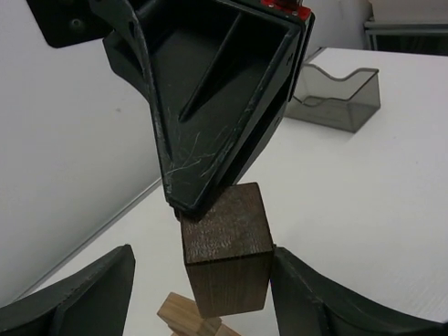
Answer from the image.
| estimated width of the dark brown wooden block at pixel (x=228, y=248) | 29 mm |
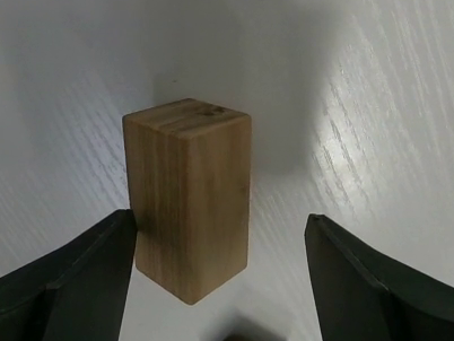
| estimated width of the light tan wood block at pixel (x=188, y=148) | 39 mm |
